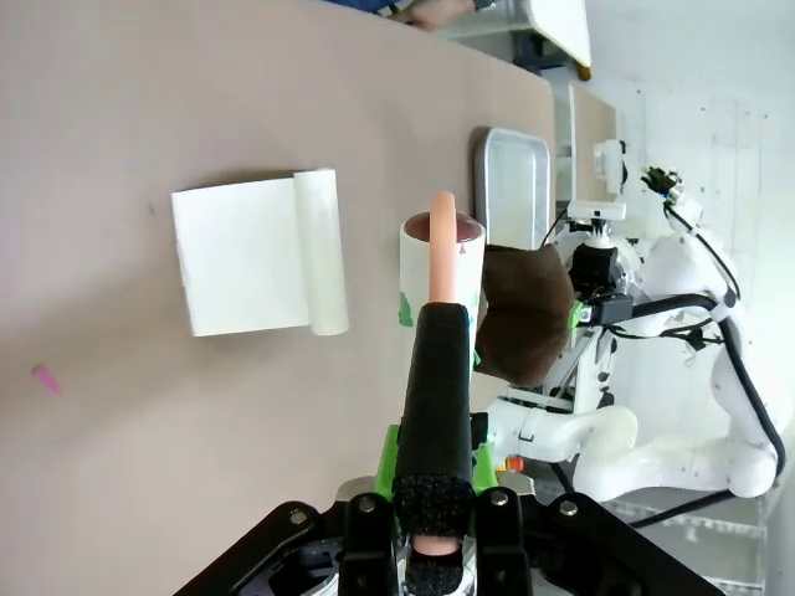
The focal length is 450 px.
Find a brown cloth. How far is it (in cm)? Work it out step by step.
Pixel: (523, 334)
Edge pixels: (487, 310), (568, 318)
Apparent span = √((568 − 487)² + (318 − 310)²) = 81 px
Physical span ≈ 8.7 cm
Distance from the camera = focal length × physical span / apparent span = 450 × 8.7 / 81 = 48.3 cm
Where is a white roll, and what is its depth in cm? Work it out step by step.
Pixel: (316, 186)
Edge pixels: (313, 171), (329, 334)
Apparent span = √((329 − 313)² + (334 − 171)²) = 164 px
Physical span ≈ 10.5 cm
Distance from the camera = focal length × physical span / apparent span = 450 × 10.5 / 164 = 28.8 cm
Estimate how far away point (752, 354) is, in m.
0.58
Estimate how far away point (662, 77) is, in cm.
272.8
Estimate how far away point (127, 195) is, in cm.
24.5
